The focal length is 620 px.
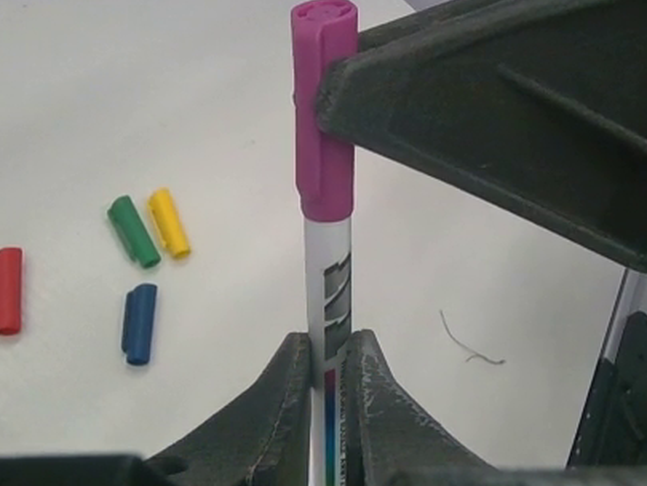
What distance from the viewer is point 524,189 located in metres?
0.126

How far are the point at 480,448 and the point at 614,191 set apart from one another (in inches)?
11.19

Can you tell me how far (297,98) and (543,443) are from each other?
0.357 meters

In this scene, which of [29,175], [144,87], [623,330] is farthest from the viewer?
[623,330]

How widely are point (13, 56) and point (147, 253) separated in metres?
0.149

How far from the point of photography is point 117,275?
331 millimetres

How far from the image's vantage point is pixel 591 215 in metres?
0.130

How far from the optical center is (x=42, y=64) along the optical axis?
1.245ft

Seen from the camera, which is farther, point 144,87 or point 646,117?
point 144,87

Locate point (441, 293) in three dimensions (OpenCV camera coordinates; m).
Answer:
(0.083, 0.035, 0.431)

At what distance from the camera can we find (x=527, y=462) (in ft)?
1.271

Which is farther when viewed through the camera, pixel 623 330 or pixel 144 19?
pixel 623 330

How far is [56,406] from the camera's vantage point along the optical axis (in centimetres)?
28.5

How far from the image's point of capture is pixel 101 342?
0.309 m

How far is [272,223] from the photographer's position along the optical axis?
39.6 cm

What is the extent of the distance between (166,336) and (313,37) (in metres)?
0.242

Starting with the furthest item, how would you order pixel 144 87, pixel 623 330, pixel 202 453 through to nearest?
pixel 623 330
pixel 144 87
pixel 202 453

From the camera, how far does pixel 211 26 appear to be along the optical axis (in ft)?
1.531

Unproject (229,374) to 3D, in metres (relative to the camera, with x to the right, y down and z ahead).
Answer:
(-0.049, 0.069, 0.330)

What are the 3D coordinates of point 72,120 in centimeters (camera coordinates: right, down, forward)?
(-14.5, -7.1, 36.9)

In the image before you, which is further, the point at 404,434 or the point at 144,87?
the point at 144,87

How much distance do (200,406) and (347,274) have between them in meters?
0.204

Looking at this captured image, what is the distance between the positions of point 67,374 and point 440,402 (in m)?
0.212
